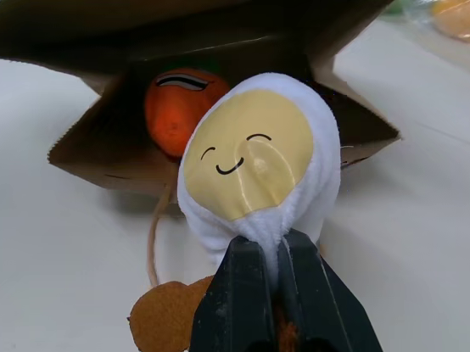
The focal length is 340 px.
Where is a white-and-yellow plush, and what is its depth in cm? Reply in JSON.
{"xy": [260, 165], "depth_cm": 9.5}
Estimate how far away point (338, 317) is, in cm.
6.2
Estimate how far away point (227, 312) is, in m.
0.06
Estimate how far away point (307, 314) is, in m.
0.06
